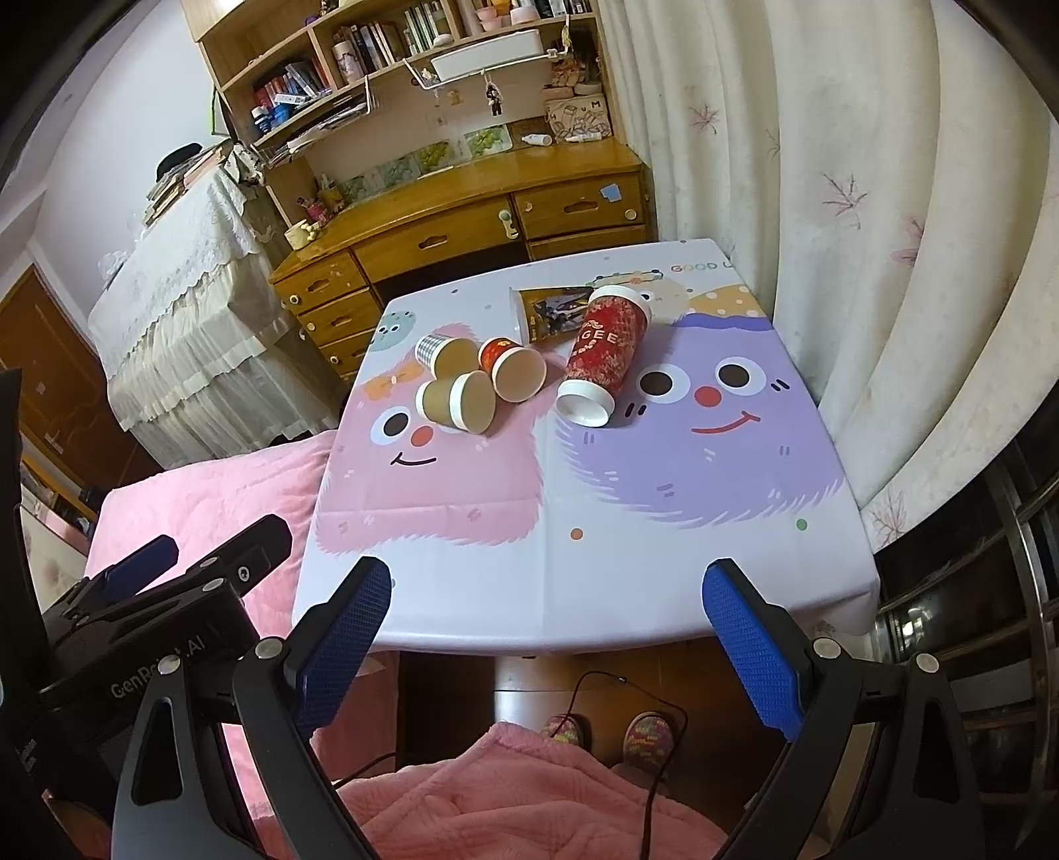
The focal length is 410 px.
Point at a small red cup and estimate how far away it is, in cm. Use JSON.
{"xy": [511, 367], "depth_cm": 52.3}
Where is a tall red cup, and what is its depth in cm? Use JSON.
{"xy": [599, 354], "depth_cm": 47.7}
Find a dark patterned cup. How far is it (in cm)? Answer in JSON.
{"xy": [549, 311], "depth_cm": 55.9}
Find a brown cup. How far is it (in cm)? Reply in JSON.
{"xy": [457, 400], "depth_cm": 49.5}
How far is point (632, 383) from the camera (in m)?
0.53
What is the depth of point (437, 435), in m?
0.56
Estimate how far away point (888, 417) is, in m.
0.29
